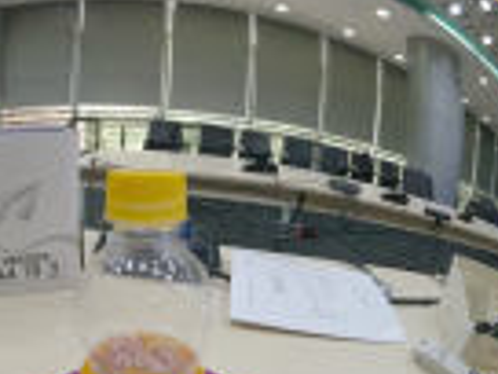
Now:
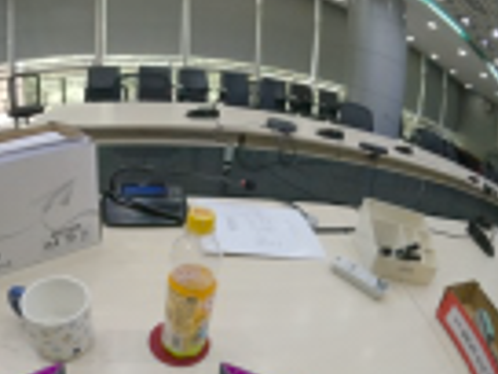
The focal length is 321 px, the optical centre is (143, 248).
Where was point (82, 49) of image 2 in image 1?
[145, 100]
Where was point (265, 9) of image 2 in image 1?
[330, 72]
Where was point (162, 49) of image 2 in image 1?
[226, 109]
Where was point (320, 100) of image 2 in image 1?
[381, 171]
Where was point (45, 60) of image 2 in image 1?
[108, 107]
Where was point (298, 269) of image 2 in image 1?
[370, 358]
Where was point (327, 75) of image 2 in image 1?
[389, 144]
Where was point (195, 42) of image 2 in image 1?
[260, 103]
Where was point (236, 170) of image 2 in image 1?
[294, 235]
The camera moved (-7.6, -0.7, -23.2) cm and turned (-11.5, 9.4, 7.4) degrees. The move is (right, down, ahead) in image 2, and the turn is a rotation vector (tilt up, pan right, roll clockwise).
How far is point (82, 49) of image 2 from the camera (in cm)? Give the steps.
Same point in image 1: (145, 100)
Lens distortion: too large to triangulate
Depth ≈ 424.5 cm
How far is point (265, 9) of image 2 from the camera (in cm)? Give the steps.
Same point in image 1: (330, 72)
Lens distortion: too large to triangulate
Depth ≈ 418.8 cm
